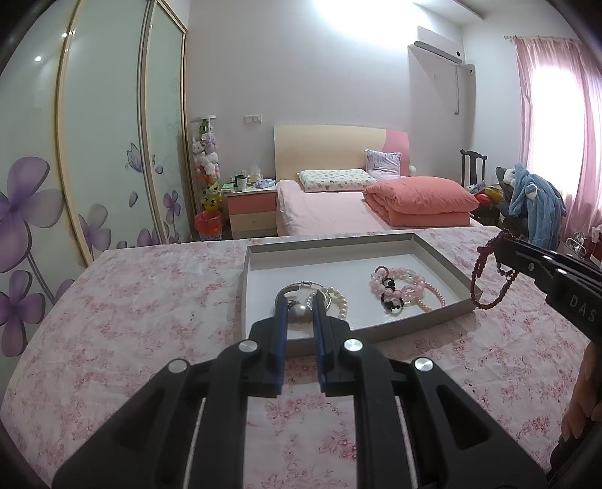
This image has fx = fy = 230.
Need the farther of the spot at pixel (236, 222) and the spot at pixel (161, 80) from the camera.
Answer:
The spot at pixel (236, 222).
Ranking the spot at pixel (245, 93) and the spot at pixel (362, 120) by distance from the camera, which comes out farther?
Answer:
The spot at pixel (362, 120).
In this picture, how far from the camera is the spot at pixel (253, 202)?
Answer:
6.6 feet.
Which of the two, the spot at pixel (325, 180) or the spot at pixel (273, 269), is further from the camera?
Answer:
The spot at pixel (325, 180).
